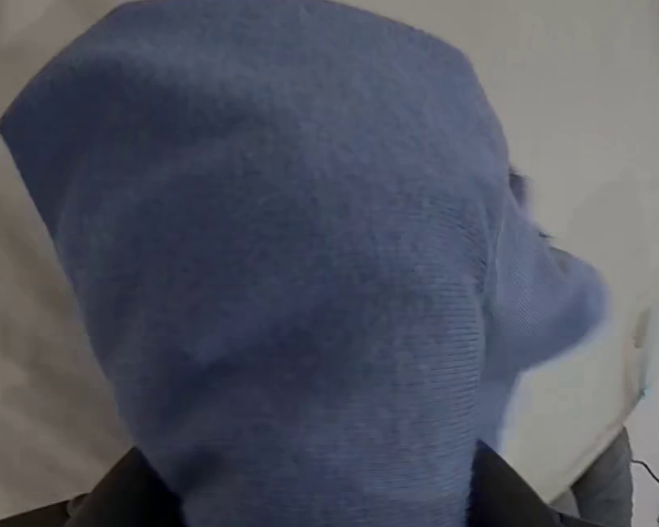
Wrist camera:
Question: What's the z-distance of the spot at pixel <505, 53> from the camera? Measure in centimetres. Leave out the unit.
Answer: 21.7

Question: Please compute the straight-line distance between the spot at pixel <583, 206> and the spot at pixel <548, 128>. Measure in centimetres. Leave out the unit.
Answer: 8.6

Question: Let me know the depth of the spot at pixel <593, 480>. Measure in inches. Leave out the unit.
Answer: 18.5

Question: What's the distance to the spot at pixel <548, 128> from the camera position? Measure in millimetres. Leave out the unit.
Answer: 266

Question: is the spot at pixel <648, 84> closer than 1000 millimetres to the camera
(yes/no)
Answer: Yes.

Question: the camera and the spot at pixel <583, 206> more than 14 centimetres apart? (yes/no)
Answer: Yes.

